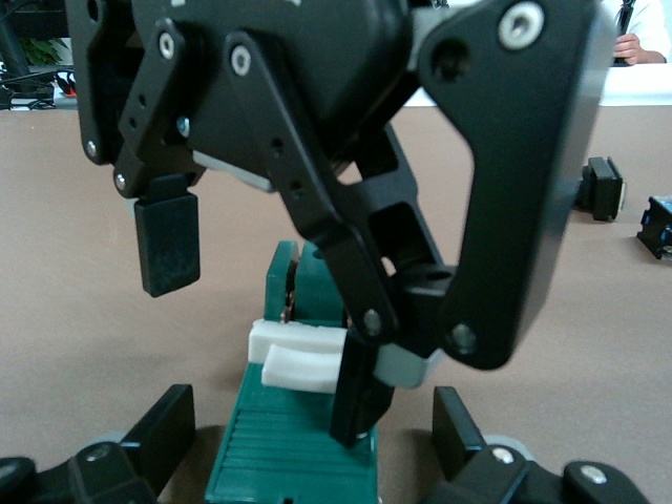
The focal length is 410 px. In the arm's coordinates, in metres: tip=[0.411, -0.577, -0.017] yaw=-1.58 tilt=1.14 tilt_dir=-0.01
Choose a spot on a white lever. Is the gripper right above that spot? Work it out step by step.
White lever: pixel (298, 353)
Where the gripper would land: (313, 410)
Gap right in the image ≈ -0.002 m
Gap up in the image ≈ -0.021 m (measured parallel to the ground, though from here the point appears above the landing spot)
Image right, in the arm's axes = (cos(yaw), sin(yaw)) = (cos(-1.58), sin(-1.58)) = (-0.009, -1.000)
Image up, in the arm's axes = (-sin(yaw), cos(yaw)) = (1.000, -0.009)
Move = gap right · image right + gap up · image up = -0.002 · (-0.009, -1.000) + (-0.021) · (1.000, -0.009) = (-0.021, 0.002) m
Goal = tip + move = (0.411, -0.577) + (-0.021, 0.002) = (0.390, -0.575) m
Distance to move = √((-0.021)² + 0.002²) = 0.021 m
Lined up (within 0.02 m)? 0.021 ≥ 0.02, so no
